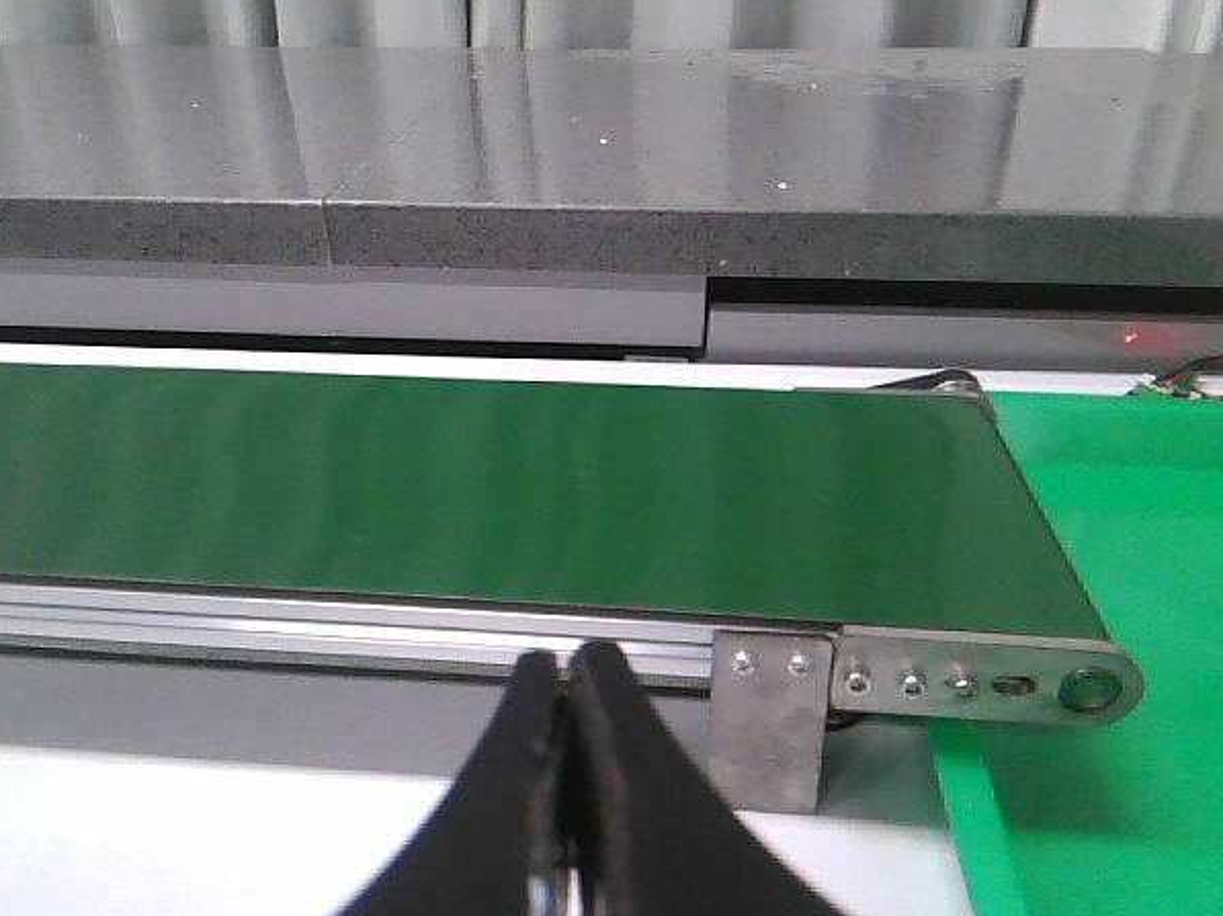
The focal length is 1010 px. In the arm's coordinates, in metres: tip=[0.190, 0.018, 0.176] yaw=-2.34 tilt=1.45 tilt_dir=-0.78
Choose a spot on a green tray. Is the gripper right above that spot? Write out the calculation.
Green tray: at (1088, 830)
Going straight down, the gripper lands: below the image
Gap right in the image: about 0.154 m
Gap up in the image: about 0.130 m
Image right, in the arm's axes = (cos(yaw), sin(yaw)) = (cos(-2.34), sin(-2.34)) = (-0.696, -0.718)
Image up, in the arm's axes = (-sin(yaw), cos(yaw)) = (0.718, -0.696)
Move = gap right * image right + gap up * image up = 0.154 * (-0.696, -0.718) + 0.130 * (0.718, -0.696) = (-0.014, -0.201) m
New position = tip + move = (0.190, 0.018) + (-0.014, -0.201) = (0.176, -0.183) m
Distance to move = sqrt((-0.014)^2 + (-0.201)^2) = 0.201 m
Lined up (within 0.02 m)? 0.201 >= 0.02, so no
